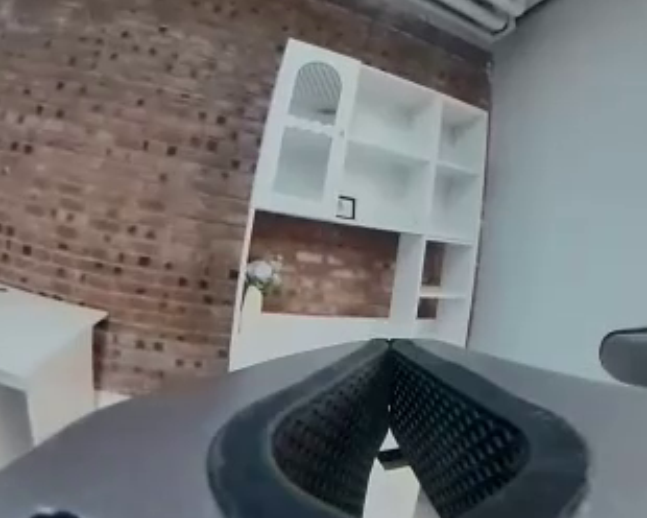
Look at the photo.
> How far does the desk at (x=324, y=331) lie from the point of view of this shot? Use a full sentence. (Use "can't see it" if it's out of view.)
From the viewpoint of this photo, the desk at (x=324, y=331) is 55.5in away.
